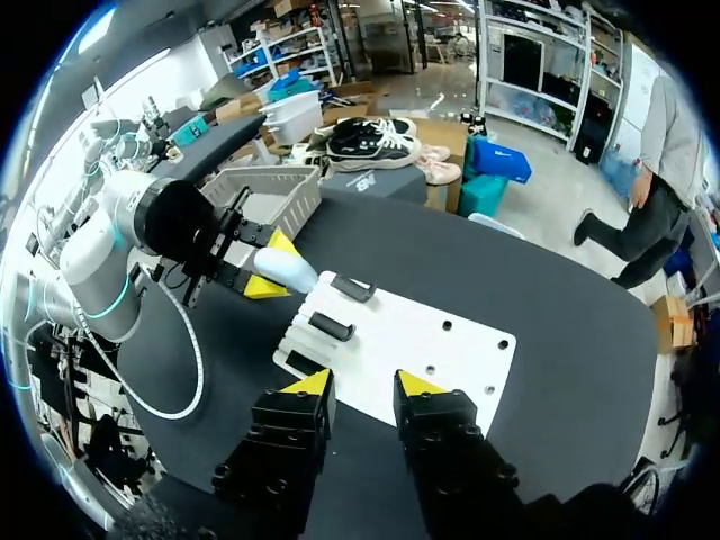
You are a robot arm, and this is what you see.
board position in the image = (422, 343)
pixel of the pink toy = not in this picture
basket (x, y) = (273, 189)
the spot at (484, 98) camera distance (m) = 1.861
